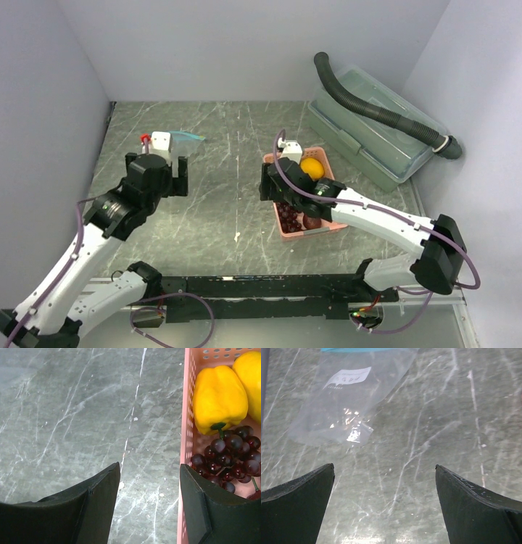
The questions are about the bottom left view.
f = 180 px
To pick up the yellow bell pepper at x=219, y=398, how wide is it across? ~0.066 meters
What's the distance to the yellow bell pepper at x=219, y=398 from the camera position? ~0.219 meters
